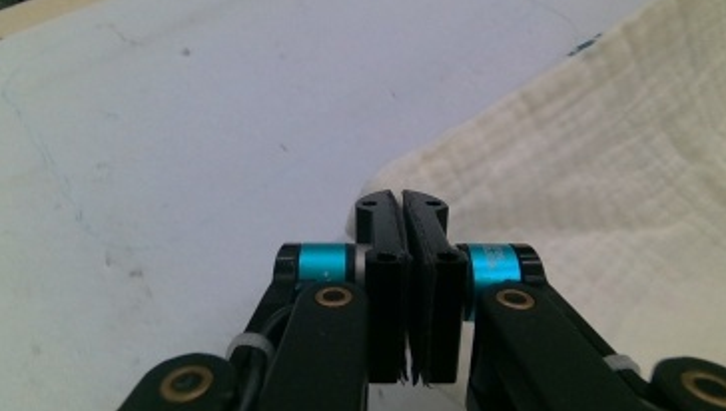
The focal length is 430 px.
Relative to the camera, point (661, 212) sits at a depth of 18 centimetres.
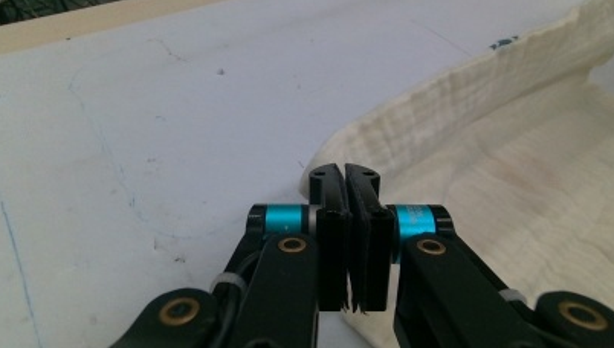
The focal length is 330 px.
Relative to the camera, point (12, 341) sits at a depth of 14 centimetres.
